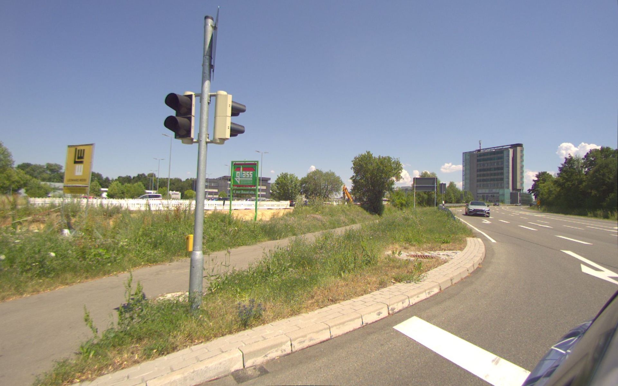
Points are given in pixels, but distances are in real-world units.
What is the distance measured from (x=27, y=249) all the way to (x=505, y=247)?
11.8m

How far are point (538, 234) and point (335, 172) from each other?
209 ft

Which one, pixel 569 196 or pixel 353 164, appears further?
pixel 569 196

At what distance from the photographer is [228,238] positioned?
11.5m

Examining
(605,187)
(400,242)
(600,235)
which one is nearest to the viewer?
(400,242)

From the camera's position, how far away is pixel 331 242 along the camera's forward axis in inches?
372

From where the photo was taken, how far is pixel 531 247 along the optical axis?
983 centimetres

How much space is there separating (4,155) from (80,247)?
7226 centimetres

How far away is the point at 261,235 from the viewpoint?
566 inches

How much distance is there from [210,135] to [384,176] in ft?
123

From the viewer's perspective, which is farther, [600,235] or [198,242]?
[600,235]

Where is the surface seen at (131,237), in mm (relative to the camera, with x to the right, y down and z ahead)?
(-5272, 1419, 9727)

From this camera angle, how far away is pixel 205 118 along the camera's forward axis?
13.1 ft

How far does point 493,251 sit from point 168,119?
8.63 metres

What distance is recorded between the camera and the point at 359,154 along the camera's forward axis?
41.2 meters

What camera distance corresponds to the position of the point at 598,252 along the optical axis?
30.3 ft

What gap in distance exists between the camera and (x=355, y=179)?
1691 inches

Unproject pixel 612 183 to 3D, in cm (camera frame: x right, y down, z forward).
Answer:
(4286, -84, 4451)

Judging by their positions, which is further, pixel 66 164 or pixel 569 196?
pixel 569 196

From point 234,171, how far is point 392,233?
10.1m

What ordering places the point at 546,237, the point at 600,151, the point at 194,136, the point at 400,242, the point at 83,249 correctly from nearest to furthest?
the point at 194,136 < the point at 83,249 < the point at 400,242 < the point at 546,237 < the point at 600,151

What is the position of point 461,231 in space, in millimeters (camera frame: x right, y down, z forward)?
(5737, 1471, 11699)

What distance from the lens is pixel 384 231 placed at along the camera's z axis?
36.1 feet
